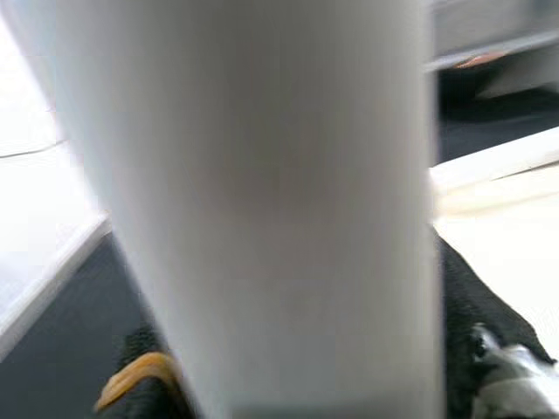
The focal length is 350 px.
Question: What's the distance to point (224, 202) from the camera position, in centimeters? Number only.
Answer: 5.2

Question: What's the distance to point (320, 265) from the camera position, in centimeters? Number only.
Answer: 5.4

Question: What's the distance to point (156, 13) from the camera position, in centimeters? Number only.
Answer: 4.3

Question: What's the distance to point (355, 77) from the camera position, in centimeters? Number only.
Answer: 4.6

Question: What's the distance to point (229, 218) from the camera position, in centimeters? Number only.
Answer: 5.3

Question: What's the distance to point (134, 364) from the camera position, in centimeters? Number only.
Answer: 6.6

